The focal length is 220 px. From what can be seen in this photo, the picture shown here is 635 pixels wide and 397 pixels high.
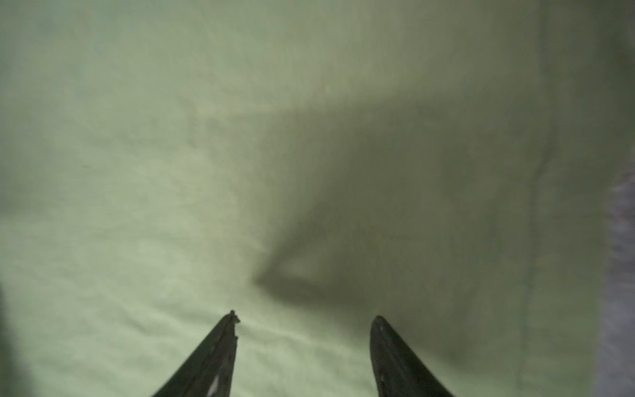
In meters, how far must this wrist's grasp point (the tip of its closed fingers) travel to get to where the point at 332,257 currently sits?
0.029

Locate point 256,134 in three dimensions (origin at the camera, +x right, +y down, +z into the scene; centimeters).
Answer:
(-2.3, -2.8, 10.3)

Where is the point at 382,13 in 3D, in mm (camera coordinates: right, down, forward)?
(29, -67, 87)

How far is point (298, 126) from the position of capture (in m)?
0.098

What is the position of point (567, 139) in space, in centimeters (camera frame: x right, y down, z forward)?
(9.2, -1.9, 7.9)

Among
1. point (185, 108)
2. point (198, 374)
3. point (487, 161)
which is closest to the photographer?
point (198, 374)

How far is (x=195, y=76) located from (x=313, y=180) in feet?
0.240

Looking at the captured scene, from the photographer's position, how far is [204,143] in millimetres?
109

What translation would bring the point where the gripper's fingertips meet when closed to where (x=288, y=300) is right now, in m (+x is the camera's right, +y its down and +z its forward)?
(-0.010, -0.004, 0.014)

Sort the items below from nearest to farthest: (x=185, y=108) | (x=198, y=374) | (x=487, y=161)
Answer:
(x=198, y=374)
(x=487, y=161)
(x=185, y=108)

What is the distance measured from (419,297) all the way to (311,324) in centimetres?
5.1

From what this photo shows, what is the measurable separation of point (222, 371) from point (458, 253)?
0.329ft

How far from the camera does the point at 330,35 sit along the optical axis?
0.091m

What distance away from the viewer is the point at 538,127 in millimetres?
80

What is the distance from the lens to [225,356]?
0.081 meters

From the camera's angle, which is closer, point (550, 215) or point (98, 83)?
point (550, 215)

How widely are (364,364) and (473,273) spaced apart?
0.203ft

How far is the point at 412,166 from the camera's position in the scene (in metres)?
0.091

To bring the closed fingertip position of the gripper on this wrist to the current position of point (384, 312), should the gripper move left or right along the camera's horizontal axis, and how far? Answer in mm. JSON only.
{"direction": "right", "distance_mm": 34}

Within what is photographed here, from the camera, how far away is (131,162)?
120 millimetres

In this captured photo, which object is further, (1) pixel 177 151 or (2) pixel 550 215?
(1) pixel 177 151

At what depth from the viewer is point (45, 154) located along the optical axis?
13.4 cm

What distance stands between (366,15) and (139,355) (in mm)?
206

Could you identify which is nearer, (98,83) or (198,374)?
(198,374)

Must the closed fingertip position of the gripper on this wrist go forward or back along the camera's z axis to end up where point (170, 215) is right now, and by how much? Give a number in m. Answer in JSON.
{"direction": "forward", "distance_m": 0.023}

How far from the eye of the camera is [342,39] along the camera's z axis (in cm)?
9.1

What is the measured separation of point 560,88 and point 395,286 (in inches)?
3.54
